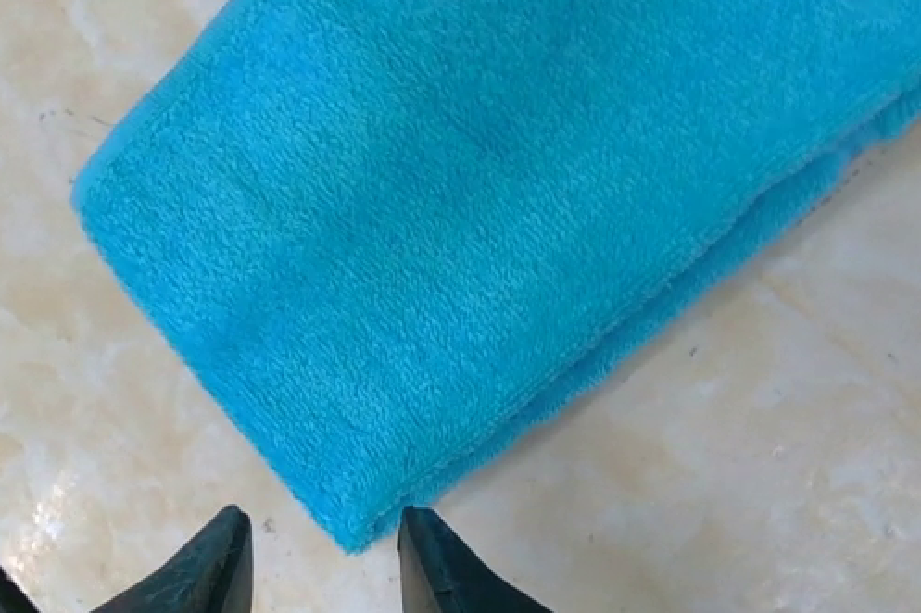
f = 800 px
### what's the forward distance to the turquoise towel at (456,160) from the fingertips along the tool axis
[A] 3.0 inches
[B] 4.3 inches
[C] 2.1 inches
[A] 3.0 inches

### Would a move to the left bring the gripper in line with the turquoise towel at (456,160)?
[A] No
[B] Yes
[A] No

